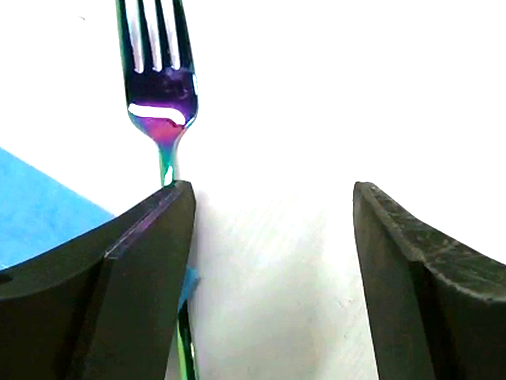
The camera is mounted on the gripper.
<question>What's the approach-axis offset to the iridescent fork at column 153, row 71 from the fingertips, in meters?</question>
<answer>0.036</answer>
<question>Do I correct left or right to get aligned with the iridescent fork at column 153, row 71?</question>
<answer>left</answer>
